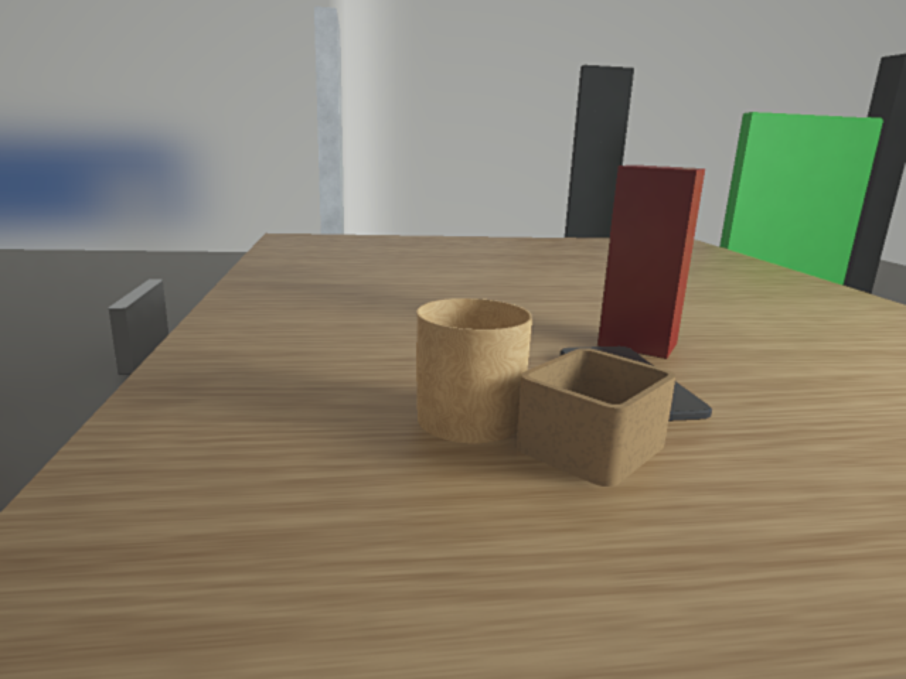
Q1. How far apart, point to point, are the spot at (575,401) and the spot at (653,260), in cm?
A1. 26.9 cm

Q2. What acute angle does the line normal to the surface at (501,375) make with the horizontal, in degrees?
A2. 1°

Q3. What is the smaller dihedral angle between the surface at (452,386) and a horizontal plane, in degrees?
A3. 89°

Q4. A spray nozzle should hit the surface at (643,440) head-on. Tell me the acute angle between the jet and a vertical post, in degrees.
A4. 90°

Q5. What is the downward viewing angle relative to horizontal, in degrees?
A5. 18°

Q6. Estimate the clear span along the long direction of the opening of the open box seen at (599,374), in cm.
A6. 7.9 cm

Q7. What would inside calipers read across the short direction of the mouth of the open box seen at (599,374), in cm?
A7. 6.8 cm

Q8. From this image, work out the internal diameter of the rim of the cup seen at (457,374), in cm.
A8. 8.0 cm

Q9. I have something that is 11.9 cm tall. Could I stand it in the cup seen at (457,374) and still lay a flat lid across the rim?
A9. No

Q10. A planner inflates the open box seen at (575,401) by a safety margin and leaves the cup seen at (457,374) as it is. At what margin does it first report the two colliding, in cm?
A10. 0.8 cm

